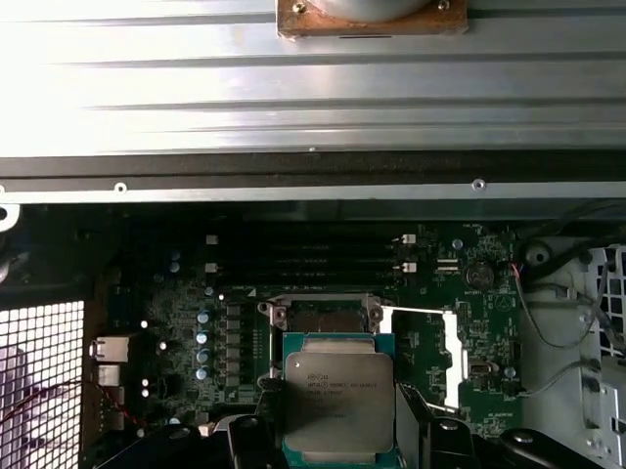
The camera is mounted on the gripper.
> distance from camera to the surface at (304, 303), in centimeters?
29.0 centimeters
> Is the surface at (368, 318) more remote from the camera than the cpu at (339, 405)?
yes
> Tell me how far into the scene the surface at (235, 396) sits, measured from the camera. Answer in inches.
11.3 inches
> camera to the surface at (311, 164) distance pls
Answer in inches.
5.8 inches
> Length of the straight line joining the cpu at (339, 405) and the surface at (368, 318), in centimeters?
14.0 centimeters
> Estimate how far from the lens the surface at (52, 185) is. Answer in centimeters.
15.1 centimeters
